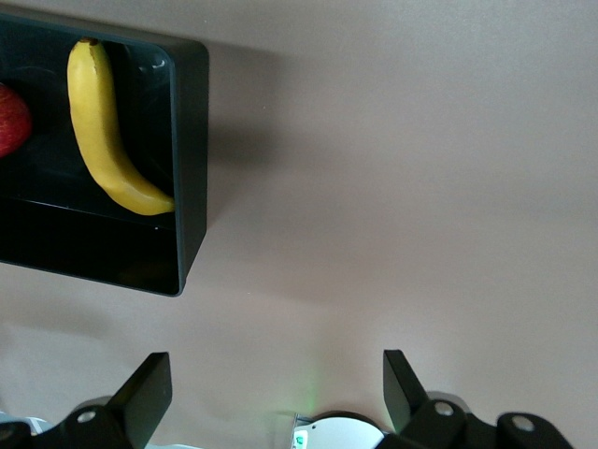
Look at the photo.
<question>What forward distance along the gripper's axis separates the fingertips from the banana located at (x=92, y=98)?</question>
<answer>around 0.196 meters</answer>
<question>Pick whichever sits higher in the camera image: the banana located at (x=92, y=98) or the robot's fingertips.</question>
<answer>the banana located at (x=92, y=98)</answer>
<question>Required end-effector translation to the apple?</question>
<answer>left by 0.274 meters, then up by 0.148 meters, then forward by 0.216 meters</answer>
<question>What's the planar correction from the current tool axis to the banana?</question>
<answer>left by 0.185 meters, then up by 0.159 meters</answer>
